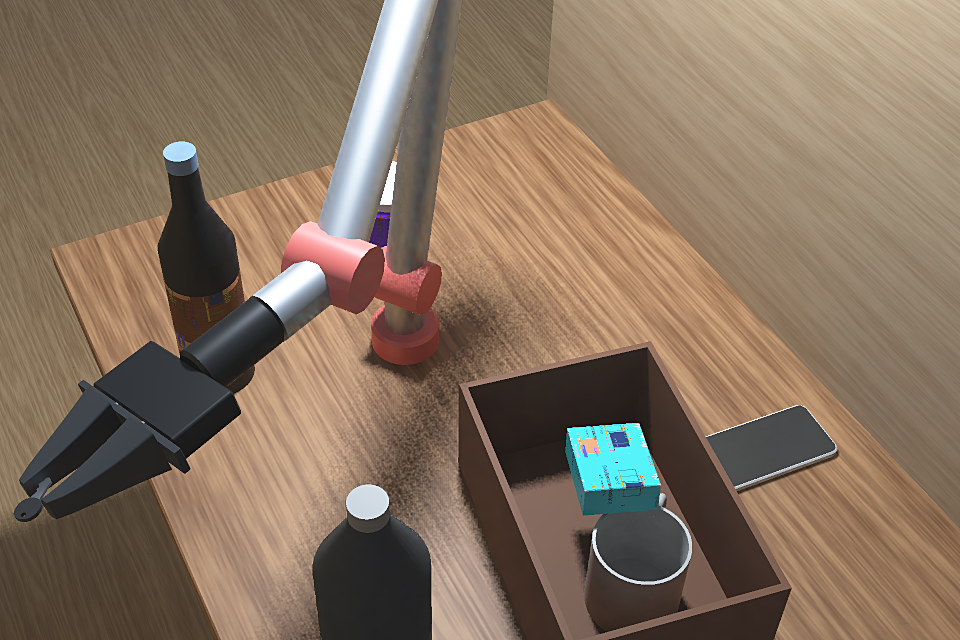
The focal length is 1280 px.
> Farther one, the mug at column 637, row 558 or the key at column 32, row 503?
The mug
> What depth does the camera see the bottle at column 197, row 256 at?
1.23 m
> Point column 137, row 397 or point column 506, row 575, which one's closer?
Point column 137, row 397
> Depth to the phone at column 771, row 446, please.
1.32 m
> Estimate how far the phone at column 771, row 446 lies from the bottle at column 197, row 256 in the physical scene.
0.61 m
